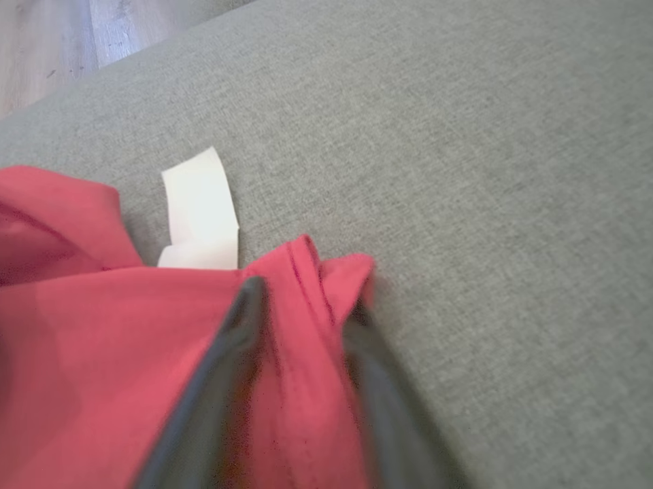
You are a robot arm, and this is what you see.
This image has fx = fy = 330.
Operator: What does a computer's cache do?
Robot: It keeps frequently used data close at hand so it can be accessed faster.
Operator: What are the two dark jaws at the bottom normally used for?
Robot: gripping objects
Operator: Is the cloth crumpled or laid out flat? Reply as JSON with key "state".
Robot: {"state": "crumpled"}
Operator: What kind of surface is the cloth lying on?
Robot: a grey fabric surface
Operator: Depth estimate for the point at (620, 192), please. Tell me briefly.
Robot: Estimated at 11.0 cm.
